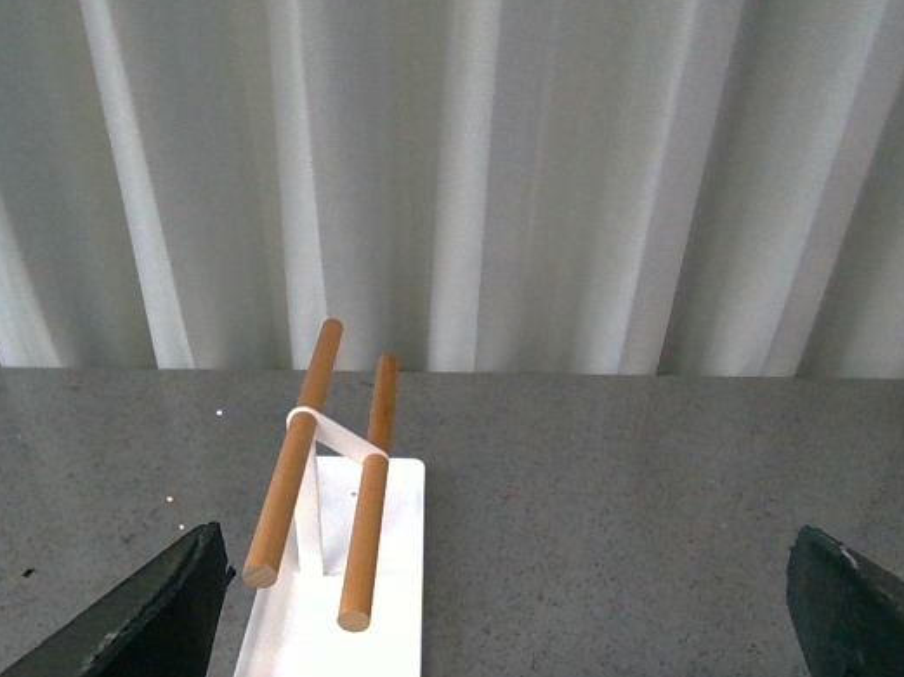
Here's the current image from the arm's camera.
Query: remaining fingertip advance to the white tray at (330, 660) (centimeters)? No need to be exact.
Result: 21 centimeters
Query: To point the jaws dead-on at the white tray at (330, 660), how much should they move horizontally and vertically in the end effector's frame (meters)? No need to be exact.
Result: left: 0.07 meters / down: 0.27 meters
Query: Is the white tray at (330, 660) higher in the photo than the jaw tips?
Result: no
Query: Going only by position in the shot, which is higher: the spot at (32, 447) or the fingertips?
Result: the spot at (32, 447)
